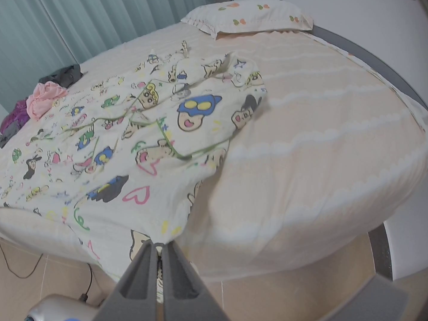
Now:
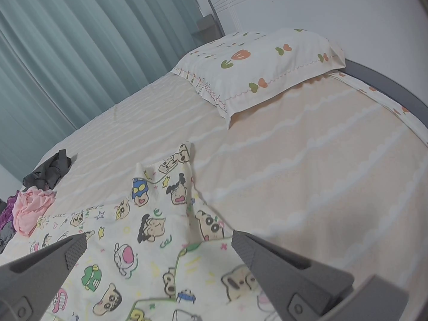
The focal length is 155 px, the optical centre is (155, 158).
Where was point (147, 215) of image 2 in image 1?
[158, 65]
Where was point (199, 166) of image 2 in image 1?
[193, 52]
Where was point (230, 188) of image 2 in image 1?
[209, 56]
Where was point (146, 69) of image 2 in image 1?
[157, 19]
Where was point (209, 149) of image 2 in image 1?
[200, 47]
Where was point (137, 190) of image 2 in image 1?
[151, 58]
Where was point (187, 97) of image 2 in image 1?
[191, 32]
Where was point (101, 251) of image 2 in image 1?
[121, 87]
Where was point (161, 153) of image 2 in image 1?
[168, 52]
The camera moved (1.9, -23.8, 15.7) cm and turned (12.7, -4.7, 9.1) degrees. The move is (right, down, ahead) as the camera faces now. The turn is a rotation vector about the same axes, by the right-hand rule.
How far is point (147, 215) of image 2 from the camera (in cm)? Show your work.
Same point in image 1: (158, 65)
Lens distortion: too large to triangulate
Estimated depth: about 23.4 cm
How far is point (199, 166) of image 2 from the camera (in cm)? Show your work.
Same point in image 1: (193, 52)
Lens distortion: too large to triangulate
Estimated depth: about 26.6 cm
